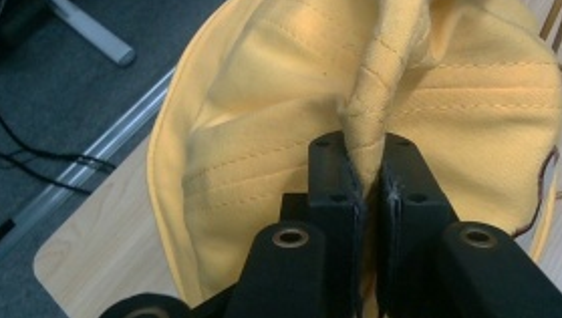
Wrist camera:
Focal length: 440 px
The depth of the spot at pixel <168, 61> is 144 cm.
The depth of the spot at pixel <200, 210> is 15 cm.
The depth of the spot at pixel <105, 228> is 48 cm.
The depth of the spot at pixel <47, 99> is 150 cm.
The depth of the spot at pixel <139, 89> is 141 cm.
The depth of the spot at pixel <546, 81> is 12 cm.
